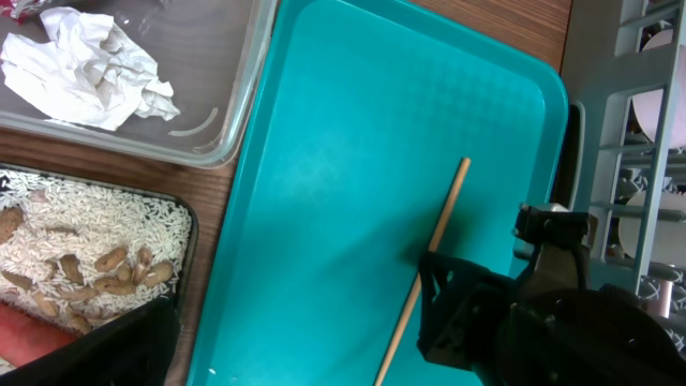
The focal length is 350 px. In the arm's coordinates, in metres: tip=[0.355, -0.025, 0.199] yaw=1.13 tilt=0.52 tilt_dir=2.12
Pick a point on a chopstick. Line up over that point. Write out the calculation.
Chopstick: pixel (458, 181)
Going straight down, the gripper lands at: (269, 226)
Error right in the image ≈ 0.178 m
Error up in the image ≈ 0.040 m
Image right, in the arm's axes = (cos(yaw), sin(yaw)) = (cos(1.13), sin(1.13)) = (0.427, 0.904)
Image up, in the arm's axes = (-sin(yaw), cos(yaw)) = (-0.904, 0.427)
Move = error right × image right + error up × image up = 0.178 × (0.427, 0.904) + 0.040 × (-0.904, 0.427) = (0.040, 0.178) m
Goal = tip + move = (0.355, -0.025) + (0.040, 0.178) = (0.395, 0.153) m
Length of the move = √(0.040² + 0.178²) = 0.182 m
Lined up before moving (within 0.02 m)? 0.182 ≥ 0.02, so no
